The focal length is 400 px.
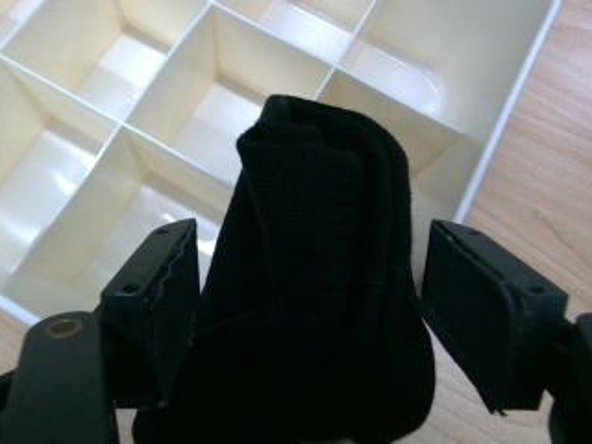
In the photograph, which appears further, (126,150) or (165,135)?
(165,135)

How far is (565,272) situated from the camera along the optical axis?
0.665 ft

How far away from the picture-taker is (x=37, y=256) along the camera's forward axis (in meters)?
0.136

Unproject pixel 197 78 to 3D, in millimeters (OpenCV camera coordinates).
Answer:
(-46, -67, 184)

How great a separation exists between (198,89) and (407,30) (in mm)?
110

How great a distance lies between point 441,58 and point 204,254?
157 mm

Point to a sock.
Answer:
(317, 278)

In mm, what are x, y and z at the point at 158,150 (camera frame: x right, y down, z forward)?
(-53, -27, 151)

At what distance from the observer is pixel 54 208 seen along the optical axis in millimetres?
181

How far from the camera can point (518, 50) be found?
151 millimetres

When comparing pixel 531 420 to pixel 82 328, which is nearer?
pixel 82 328

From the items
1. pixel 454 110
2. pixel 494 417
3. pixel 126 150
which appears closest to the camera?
pixel 126 150

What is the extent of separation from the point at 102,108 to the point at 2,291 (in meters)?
0.120

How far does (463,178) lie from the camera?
0.131 m

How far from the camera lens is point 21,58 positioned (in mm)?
157

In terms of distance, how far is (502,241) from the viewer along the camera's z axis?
7.99 inches

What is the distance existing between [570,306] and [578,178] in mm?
68

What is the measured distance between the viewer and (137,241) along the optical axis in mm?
181
